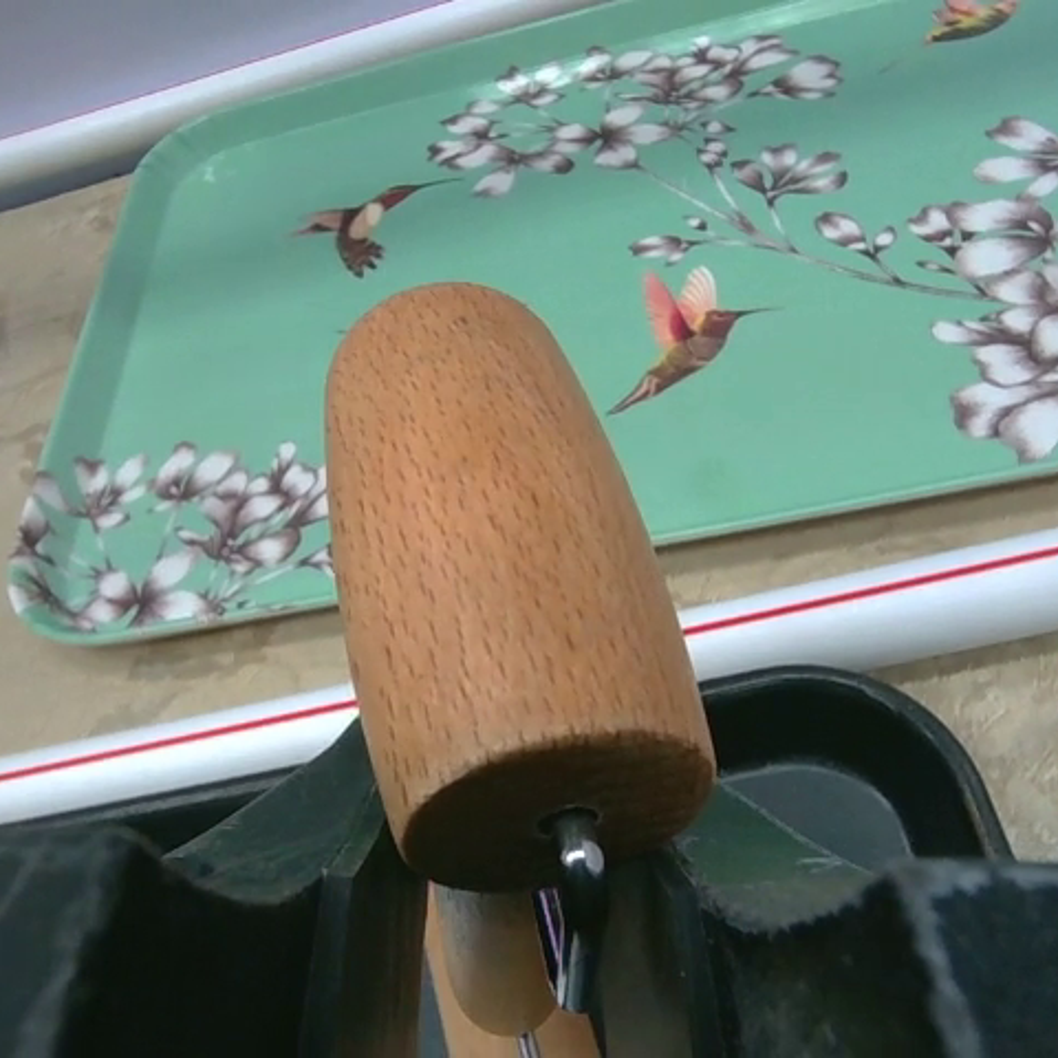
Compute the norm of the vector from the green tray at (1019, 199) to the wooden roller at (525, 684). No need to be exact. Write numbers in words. Thirty-three centimetres
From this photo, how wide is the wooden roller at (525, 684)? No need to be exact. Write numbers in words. Three centimetres
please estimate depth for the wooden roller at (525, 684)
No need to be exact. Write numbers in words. Eight centimetres
